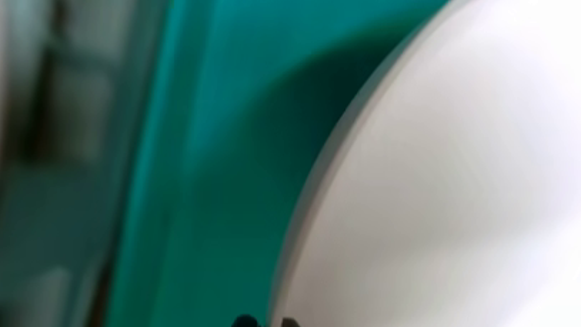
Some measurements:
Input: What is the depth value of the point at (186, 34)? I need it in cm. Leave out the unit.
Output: 18.8
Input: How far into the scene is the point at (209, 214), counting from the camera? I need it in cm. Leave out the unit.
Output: 19.8
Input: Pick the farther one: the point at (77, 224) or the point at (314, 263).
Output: point at (77, 224)
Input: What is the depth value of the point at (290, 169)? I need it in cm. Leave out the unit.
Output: 20.0
